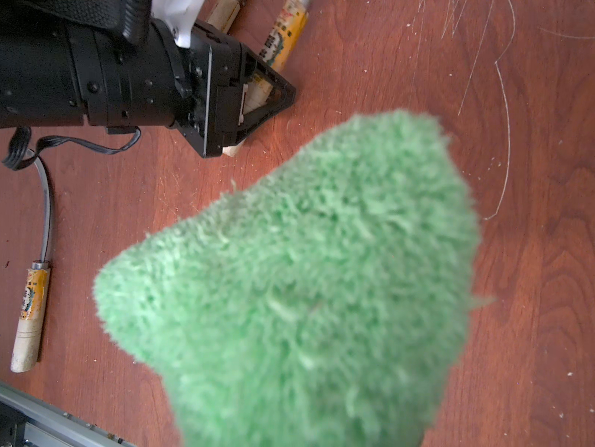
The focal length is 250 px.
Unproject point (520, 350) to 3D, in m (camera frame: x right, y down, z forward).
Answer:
(0.166, 0.088, 0.187)

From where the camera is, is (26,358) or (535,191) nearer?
(535,191)

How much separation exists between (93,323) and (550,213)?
47.7 cm

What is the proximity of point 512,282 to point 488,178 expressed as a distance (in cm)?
7.5

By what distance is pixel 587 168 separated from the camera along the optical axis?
0.177 meters

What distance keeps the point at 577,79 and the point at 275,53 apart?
0.756 ft

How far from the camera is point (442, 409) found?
0.202m

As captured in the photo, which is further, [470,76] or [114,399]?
[114,399]

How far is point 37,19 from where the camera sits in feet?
0.393

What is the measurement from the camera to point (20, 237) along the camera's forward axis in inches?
14.15

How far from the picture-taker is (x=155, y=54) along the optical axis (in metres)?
0.149

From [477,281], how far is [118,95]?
10.65 inches

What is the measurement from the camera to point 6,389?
1.199 feet

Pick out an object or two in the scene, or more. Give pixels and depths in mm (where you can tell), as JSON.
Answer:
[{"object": "sickle", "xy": [282, 35], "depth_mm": 220}, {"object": "rag", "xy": [302, 278]}]

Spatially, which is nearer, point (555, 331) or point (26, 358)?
point (555, 331)

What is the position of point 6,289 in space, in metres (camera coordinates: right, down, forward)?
(-0.427, 0.090, 0.368)

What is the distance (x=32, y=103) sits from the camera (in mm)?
123

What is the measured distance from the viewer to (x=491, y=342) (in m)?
0.193
